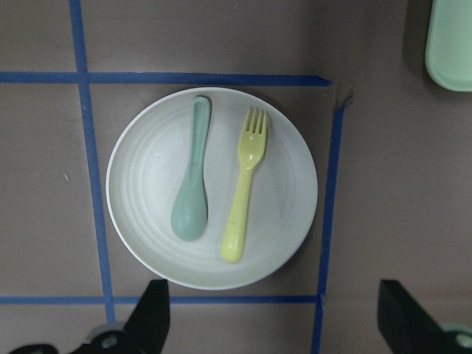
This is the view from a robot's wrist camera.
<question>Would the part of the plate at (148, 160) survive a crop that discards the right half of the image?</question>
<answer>yes</answer>
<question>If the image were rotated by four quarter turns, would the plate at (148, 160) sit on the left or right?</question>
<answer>left</answer>
